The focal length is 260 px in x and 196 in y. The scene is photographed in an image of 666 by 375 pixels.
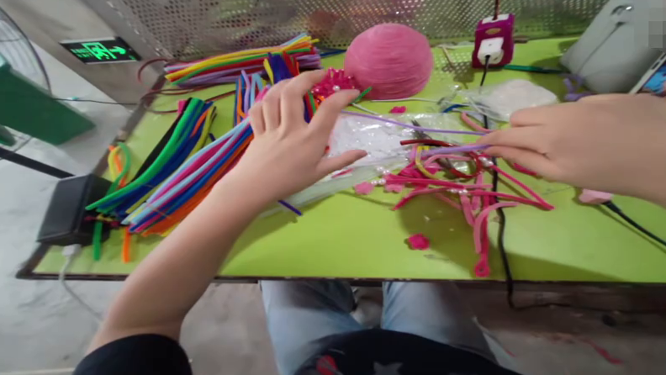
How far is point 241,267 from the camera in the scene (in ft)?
1.07

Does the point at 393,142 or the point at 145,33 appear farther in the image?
the point at 145,33

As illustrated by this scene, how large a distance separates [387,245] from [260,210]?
0.17 meters

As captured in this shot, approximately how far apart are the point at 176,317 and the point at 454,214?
0.34m

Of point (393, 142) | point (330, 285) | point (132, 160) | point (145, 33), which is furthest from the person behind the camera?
point (330, 285)

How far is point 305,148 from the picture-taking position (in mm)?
236

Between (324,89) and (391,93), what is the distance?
0.12m

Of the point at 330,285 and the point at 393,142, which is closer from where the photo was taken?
the point at 393,142

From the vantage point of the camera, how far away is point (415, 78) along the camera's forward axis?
0.44 m

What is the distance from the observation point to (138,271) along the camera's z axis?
248mm

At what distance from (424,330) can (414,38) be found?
66.9 cm

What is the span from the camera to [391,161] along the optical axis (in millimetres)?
388

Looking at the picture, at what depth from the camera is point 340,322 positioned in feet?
1.79

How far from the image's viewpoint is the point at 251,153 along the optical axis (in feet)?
0.82

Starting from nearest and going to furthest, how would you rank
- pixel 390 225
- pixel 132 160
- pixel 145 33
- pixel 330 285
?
pixel 390 225 → pixel 132 160 → pixel 145 33 → pixel 330 285

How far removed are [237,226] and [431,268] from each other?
0.22 metres

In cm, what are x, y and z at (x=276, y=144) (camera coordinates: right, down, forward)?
(-4.9, -5.1, 23.7)

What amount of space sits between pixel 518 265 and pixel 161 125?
2.160 feet

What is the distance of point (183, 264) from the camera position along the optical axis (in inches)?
9.16

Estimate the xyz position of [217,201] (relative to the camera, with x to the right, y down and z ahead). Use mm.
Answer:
(-100, 16, 233)

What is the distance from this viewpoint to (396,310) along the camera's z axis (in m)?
0.52

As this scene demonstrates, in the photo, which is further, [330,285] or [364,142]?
[330,285]

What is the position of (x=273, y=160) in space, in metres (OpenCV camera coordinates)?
(-0.051, -0.031, 0.232)
